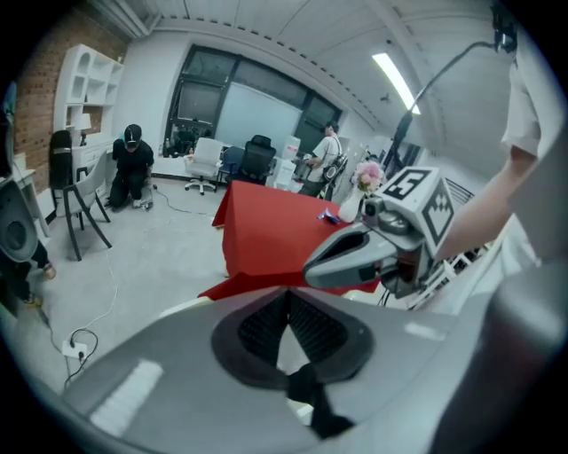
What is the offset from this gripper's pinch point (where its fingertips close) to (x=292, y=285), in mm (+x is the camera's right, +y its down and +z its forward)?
(10, 110, 218)

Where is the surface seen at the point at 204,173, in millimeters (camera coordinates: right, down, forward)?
(-1258, -757, 1838)

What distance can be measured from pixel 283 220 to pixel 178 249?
1.14 metres

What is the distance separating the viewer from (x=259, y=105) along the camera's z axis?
2203 millimetres

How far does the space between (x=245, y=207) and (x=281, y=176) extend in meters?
2.28

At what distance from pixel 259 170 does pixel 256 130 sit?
1.16 metres

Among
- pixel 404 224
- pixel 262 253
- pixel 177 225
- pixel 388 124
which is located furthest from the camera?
pixel 388 124

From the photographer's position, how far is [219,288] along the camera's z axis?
29.8cm

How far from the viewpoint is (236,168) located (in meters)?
2.04

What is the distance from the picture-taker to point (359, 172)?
59.7 centimetres

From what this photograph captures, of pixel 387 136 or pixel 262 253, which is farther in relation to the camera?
pixel 387 136

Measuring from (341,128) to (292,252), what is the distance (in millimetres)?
3752

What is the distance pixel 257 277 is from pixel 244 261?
47 mm

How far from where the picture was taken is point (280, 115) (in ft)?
8.08

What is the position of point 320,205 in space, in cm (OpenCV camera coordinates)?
(23.2, -11.0, 86.3)

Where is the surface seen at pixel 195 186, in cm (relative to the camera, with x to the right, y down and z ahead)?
(-161.9, -63.7, 211.9)

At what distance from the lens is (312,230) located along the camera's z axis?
0.52m

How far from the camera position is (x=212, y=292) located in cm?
31.4

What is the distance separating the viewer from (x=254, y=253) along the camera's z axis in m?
0.31

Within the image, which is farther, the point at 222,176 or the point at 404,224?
the point at 222,176

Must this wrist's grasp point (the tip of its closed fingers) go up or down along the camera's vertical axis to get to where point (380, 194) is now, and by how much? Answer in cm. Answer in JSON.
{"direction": "up", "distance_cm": 9.0}

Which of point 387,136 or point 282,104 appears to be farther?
point 387,136

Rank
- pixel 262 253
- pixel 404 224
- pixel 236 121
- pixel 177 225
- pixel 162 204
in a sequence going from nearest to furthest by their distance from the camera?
pixel 404 224, pixel 262 253, pixel 177 225, pixel 162 204, pixel 236 121

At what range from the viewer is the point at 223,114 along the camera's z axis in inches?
80.37

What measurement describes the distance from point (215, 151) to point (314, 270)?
260.2 cm

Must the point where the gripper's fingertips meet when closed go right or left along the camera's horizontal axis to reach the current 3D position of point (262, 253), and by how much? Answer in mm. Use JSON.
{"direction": "left", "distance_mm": 65}

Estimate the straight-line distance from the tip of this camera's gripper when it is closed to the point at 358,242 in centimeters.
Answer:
11.1
